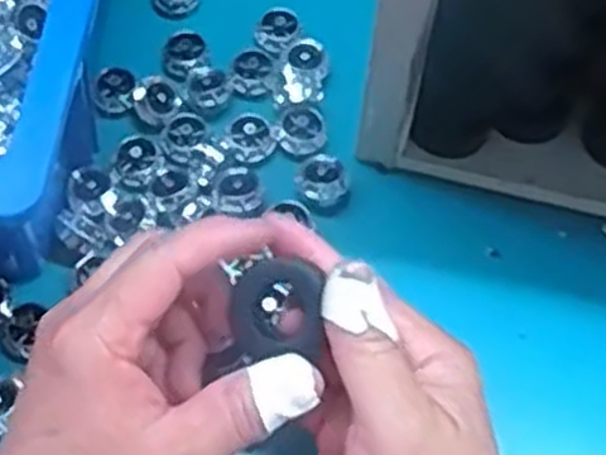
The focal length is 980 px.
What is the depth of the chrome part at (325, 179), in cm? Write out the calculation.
Opposite edges: (321, 154), (321, 212)
True size ≈ 2.7 cm
Apparent size = 212 − 154 = 58 px
Depth = focal length × true size ÷ apparent size = 980 × 2.7 ÷ 58 = 45.6 cm
